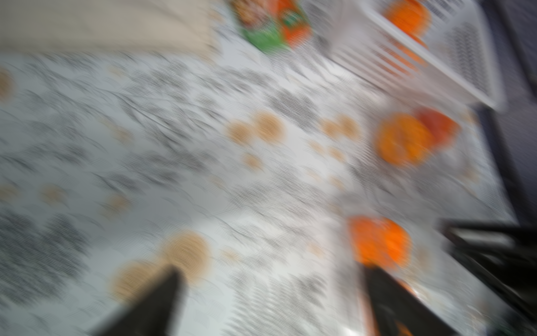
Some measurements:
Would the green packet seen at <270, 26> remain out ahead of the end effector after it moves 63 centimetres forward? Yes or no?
No.
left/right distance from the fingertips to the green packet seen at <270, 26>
0.2 centimetres left.
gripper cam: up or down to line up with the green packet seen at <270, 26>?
Up.
